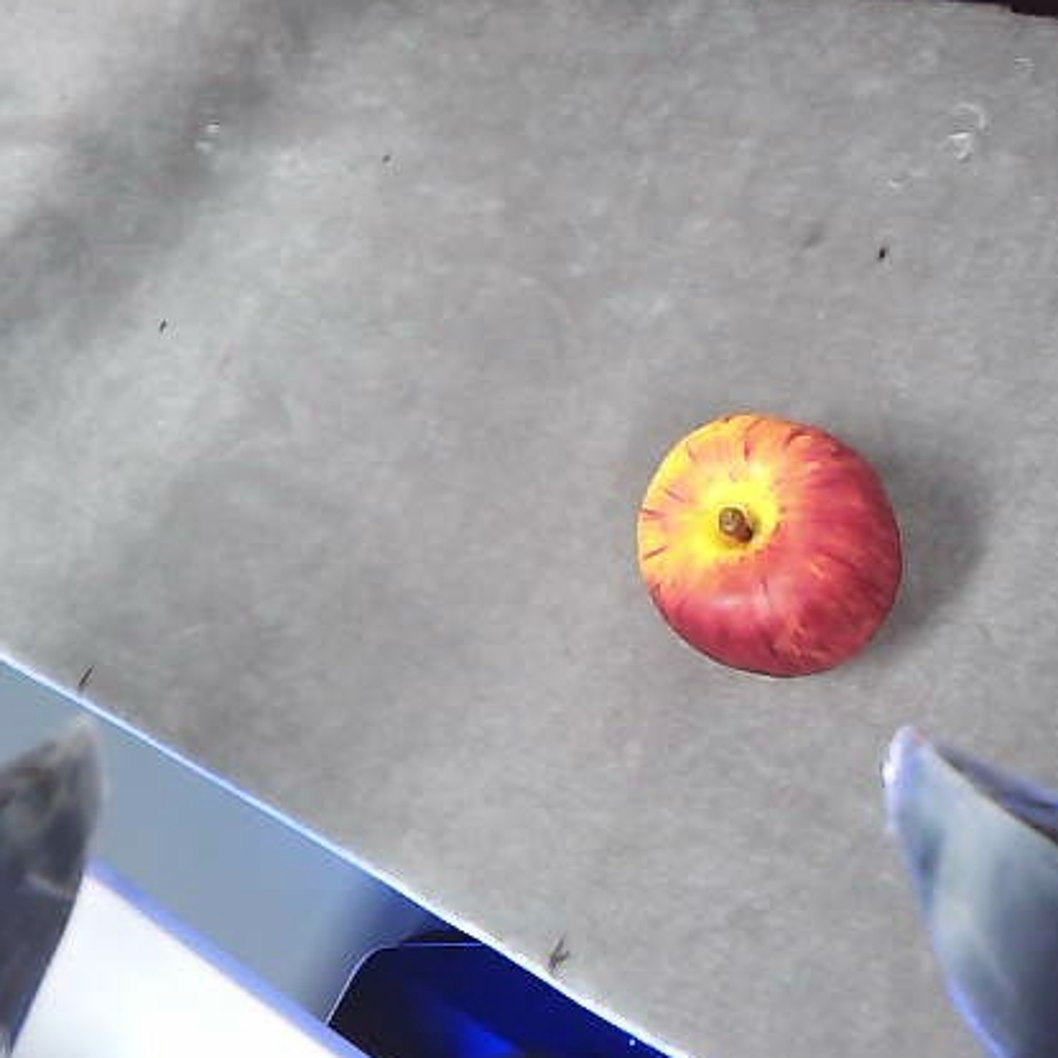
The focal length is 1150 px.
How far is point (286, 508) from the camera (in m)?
0.441
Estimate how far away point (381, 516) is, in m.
0.423
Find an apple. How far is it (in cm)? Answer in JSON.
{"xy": [771, 554], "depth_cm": 29.9}
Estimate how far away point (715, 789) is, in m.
0.341
